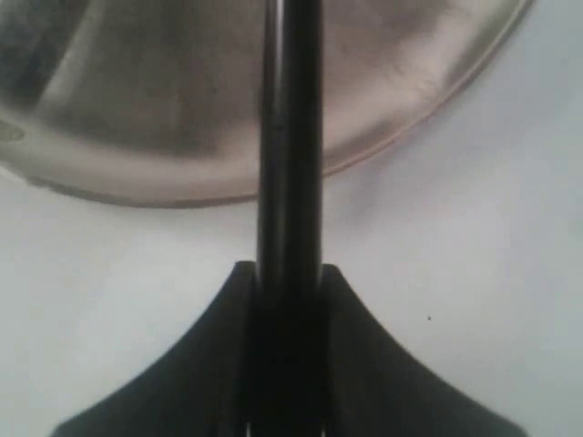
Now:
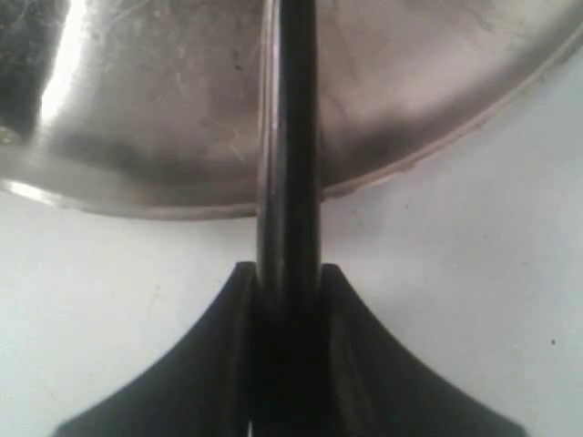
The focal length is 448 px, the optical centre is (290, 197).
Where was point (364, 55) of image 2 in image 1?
hidden
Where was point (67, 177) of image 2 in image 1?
[49, 172]
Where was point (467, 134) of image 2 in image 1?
[375, 157]
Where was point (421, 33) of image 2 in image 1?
[343, 78]
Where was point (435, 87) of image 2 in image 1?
[352, 120]
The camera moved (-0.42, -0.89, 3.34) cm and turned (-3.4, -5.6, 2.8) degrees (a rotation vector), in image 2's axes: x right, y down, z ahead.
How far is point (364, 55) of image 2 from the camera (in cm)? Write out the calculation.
In image 1: hidden, so can't triangulate
Depth by eye: about 13.3 cm
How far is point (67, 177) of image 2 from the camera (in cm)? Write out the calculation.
In image 1: (49, 172)
Lens distortion: small
With the camera's turn undone = (49, 172) rotated by (3.4, 5.6, -2.8) degrees = (100, 157)
Disparity in x = 100 - 67 = 33 px
Pixels from centre = 100 - 290 = -190 px
Depth = (focal length * move right - pixels from centre * move ahead) / disparity = (448 * (-0.42) - (-190) * 3.34) / 33 = (-188.16 - (-634.6)) / 33 = 446.44 / 33 = 13.5 cm
